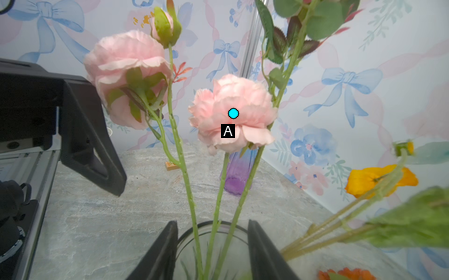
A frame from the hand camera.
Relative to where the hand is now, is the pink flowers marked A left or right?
Right.
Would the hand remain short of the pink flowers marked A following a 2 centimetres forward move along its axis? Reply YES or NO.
YES.
